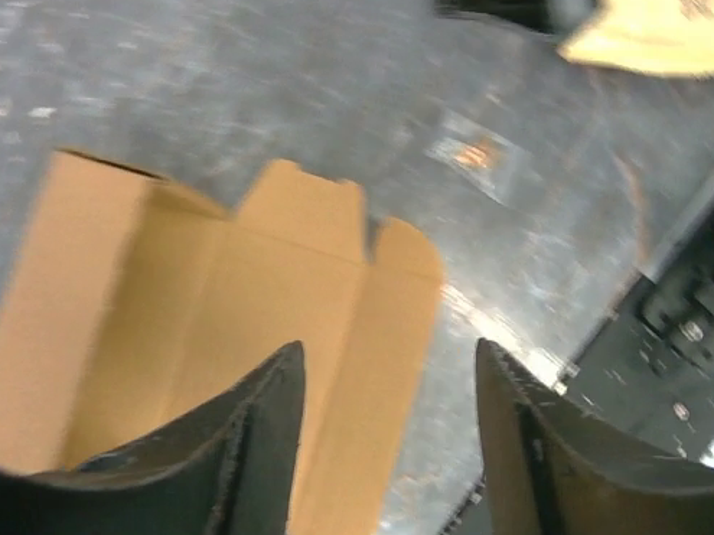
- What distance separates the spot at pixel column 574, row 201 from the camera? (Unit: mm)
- The spot at pixel column 574, row 201 sits about 371 mm away.
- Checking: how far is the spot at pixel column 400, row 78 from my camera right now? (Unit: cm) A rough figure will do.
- Close to 37 cm.
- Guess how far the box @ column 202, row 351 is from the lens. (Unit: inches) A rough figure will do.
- Somewhere near 14 in.
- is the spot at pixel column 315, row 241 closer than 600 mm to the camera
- Yep
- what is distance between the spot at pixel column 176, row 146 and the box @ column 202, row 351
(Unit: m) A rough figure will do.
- Best guess: 0.13 m.
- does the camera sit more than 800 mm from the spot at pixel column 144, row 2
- Nope
